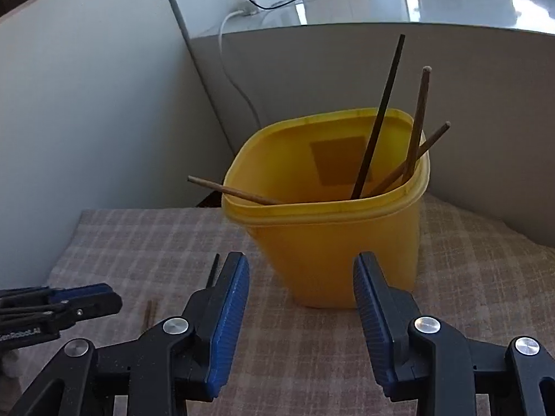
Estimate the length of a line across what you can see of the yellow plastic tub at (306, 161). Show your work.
Actual size ~ 12.6 cm
Opposite edges: (223, 208), (418, 208)
Size in pixels = 418 - 223 = 195 px
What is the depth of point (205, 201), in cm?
73.0
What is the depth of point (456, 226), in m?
0.325
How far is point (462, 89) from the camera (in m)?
0.305
